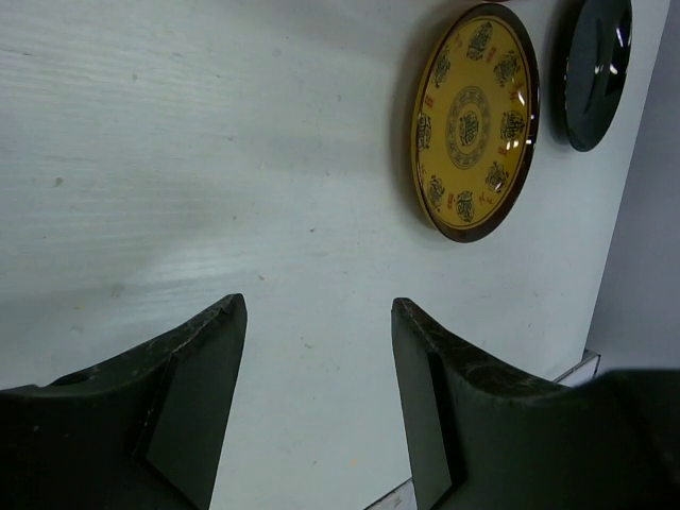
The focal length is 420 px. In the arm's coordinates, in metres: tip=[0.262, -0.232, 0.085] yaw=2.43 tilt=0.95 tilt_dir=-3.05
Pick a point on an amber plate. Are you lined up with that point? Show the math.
Amber plate: pixel (475, 117)
Spot straight below the gripper: (229, 270)
Error right in the picture ≈ 0.190 m
Error up in the picture ≈ 0.075 m
Picture right, in the arm's axes = (cos(yaw), sin(yaw)) = (cos(2.43), sin(2.43)) = (-0.757, 0.653)
Picture up, in the arm's axes = (-sin(yaw), cos(yaw)) = (-0.653, -0.757)
Move = error right × picture right + error up × picture up = 0.190 × (-0.757, 0.653) + 0.075 × (-0.653, -0.757) = (-0.193, 0.067) m
Goal = tip + move = (0.262, -0.232) + (-0.193, 0.067) = (0.069, -0.165) m
Distance to move = √((-0.193)² + 0.067²) = 0.204 m
Lined up (within 0.02 m)? 0.204 ≥ 0.02, so no
